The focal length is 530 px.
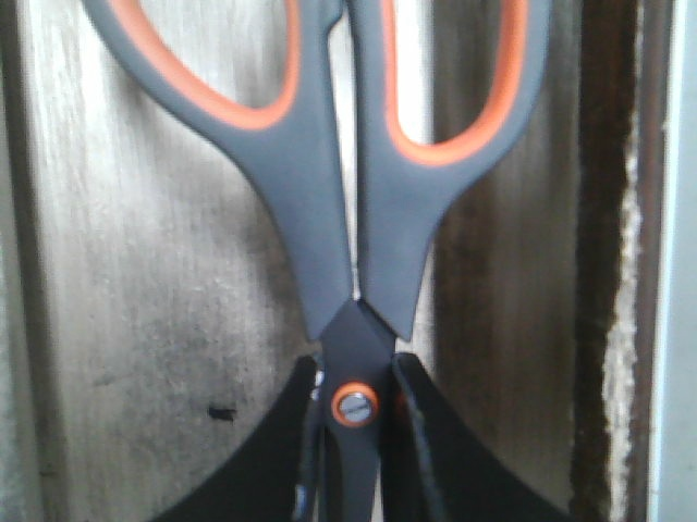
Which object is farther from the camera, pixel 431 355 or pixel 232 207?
pixel 431 355

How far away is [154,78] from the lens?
3.25 inches

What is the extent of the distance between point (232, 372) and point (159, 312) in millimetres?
27

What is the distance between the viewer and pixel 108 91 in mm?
133

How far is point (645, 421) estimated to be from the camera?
0.344 feet

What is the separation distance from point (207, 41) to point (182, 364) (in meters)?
0.088

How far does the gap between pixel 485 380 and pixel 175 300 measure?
105 mm

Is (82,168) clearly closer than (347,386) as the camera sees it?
No

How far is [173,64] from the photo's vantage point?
8.4 centimetres

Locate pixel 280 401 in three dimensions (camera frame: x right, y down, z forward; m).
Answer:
(-0.013, 0.027, 0.095)

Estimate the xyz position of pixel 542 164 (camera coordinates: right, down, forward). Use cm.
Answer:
(5.6, -2.5, 15.7)

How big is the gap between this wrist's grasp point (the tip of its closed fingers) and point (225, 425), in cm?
5.3

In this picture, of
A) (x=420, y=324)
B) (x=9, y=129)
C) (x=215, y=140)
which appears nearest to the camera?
(x=215, y=140)

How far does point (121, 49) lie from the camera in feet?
0.264

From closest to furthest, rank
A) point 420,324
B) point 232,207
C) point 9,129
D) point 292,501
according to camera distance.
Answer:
point 292,501 → point 9,129 → point 232,207 → point 420,324

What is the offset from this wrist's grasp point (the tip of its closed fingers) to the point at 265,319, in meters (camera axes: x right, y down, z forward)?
(-0.026, -0.012, 0.037)

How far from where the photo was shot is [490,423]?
184 mm

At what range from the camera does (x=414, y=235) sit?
9.9 centimetres

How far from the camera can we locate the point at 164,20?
142mm

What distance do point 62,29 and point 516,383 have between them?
163 millimetres

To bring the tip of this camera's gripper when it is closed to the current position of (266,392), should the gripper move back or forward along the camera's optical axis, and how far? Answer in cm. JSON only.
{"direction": "forward", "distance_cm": 3.9}

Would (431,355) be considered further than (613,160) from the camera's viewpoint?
Yes

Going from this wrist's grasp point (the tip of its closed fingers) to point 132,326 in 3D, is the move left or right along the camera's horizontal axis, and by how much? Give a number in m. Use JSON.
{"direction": "left", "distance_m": 0.058}

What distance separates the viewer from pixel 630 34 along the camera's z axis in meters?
0.106

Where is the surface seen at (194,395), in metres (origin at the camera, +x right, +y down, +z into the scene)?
(-0.043, 0.040, 0.147)

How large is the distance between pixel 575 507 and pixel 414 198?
0.076m

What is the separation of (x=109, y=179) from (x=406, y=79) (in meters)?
0.090
